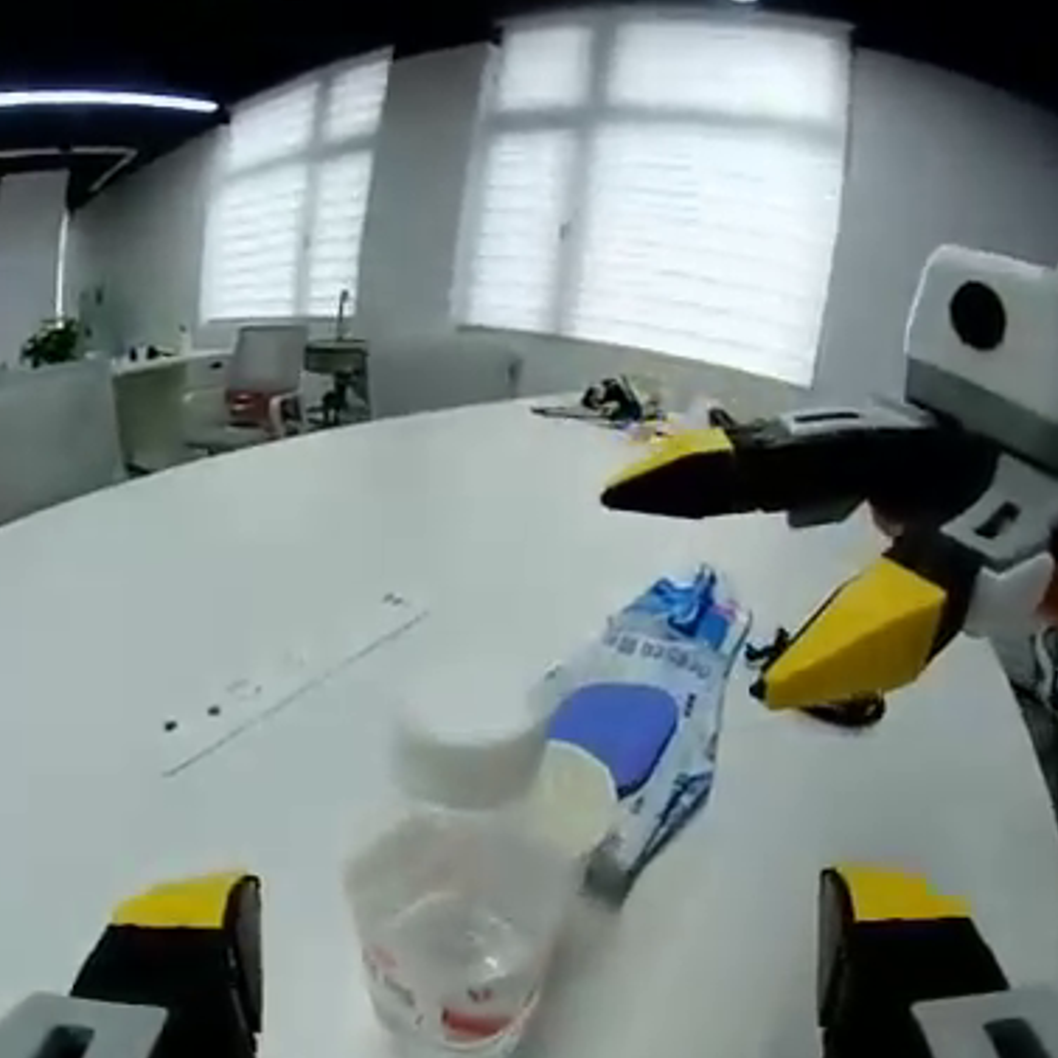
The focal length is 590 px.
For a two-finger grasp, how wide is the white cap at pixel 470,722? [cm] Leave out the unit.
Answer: 2.9
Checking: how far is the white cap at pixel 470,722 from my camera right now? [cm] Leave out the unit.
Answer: 11.1
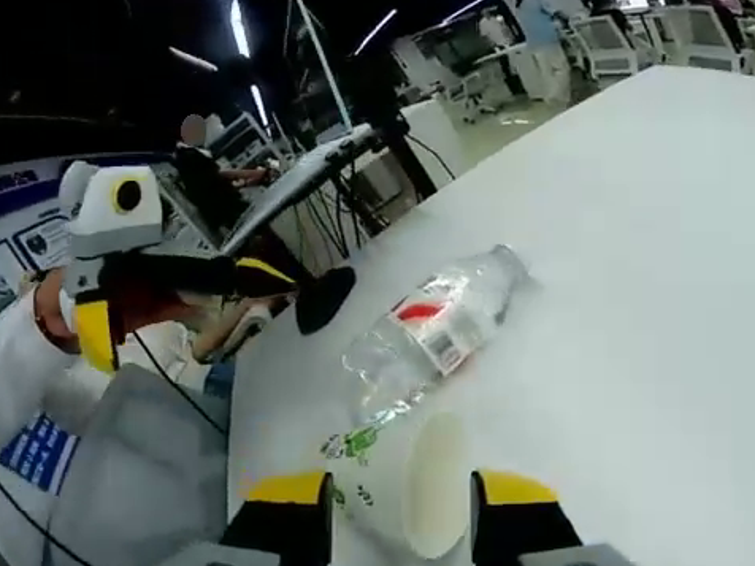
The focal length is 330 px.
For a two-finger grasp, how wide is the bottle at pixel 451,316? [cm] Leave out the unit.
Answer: 5.8
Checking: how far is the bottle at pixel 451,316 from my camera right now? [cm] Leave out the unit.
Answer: 20.8
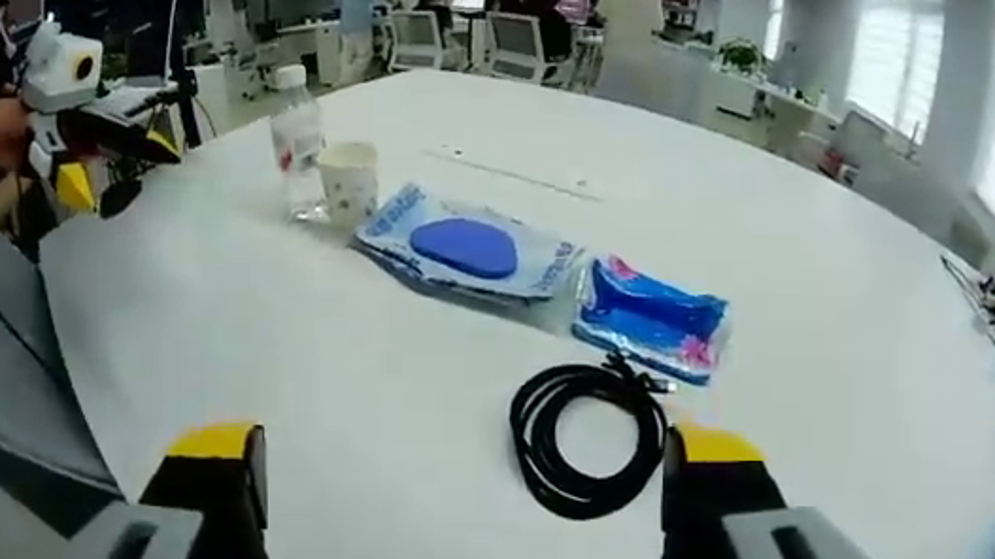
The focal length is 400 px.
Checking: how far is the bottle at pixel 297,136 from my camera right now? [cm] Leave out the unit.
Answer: 38.6
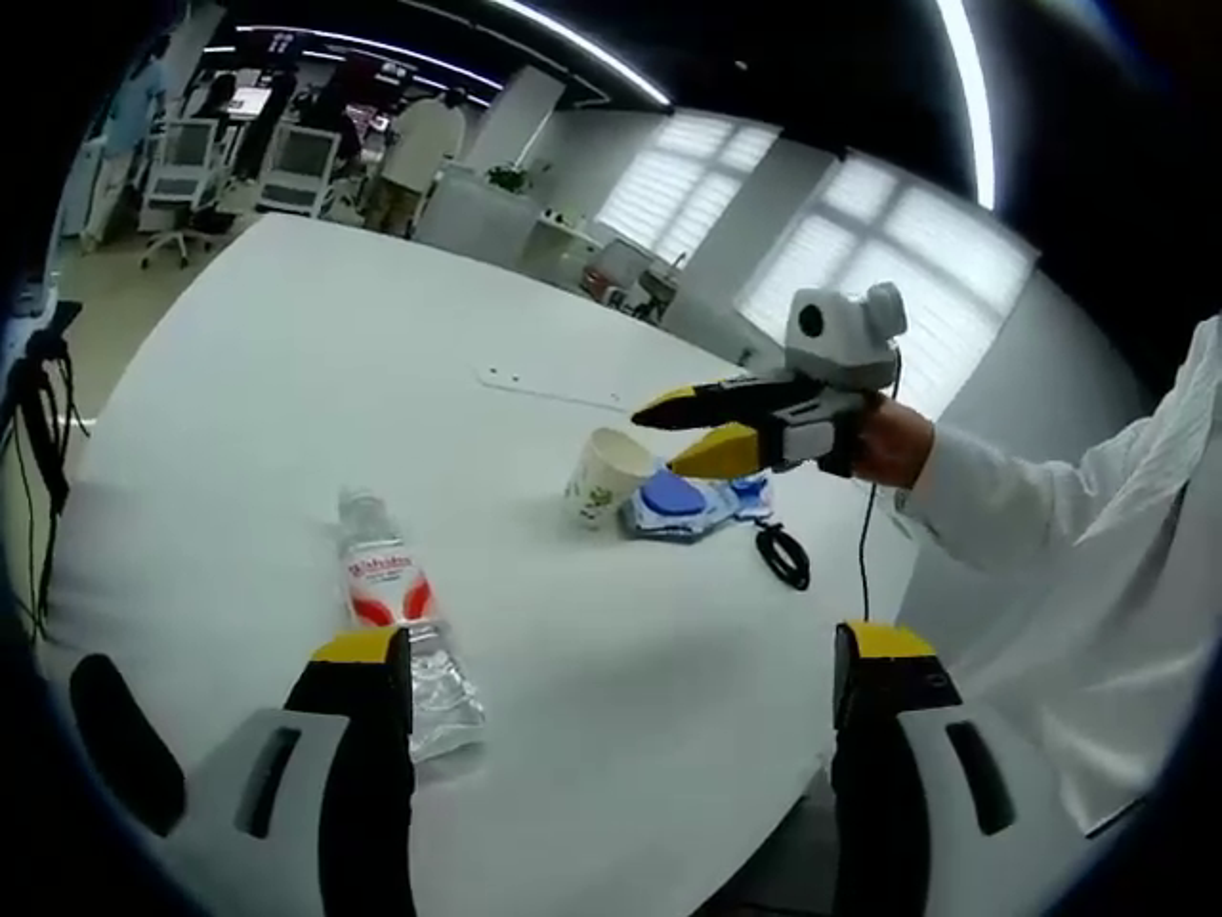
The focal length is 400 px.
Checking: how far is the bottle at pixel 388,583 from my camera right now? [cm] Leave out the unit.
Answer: 17.6
